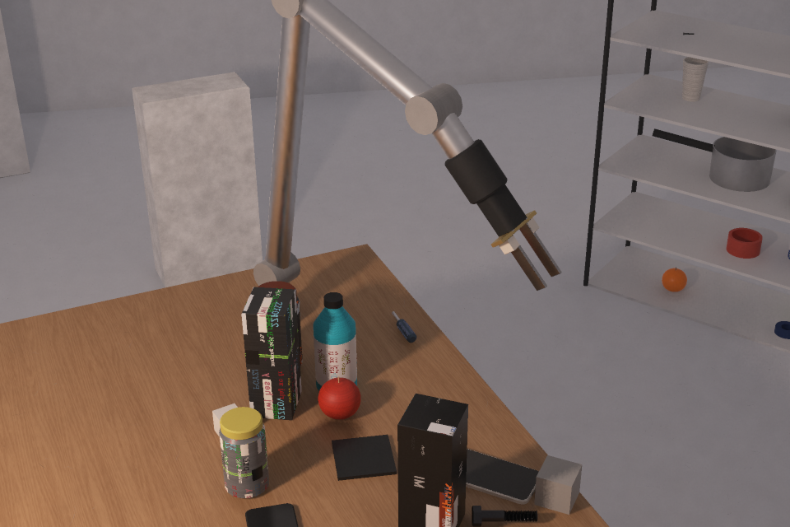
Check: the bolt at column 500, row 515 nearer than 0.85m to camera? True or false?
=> False
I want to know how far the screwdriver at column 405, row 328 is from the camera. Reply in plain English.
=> Looks like 1.98m.
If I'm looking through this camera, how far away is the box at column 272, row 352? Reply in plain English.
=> The box at column 272, row 352 sits about 1.72m away.
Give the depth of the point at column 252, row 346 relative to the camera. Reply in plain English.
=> 1.72m from the camera.
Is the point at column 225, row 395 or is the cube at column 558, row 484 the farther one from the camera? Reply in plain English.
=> Farther: the point at column 225, row 395
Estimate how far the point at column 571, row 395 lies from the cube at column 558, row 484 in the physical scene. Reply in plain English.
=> I get 1.44m.
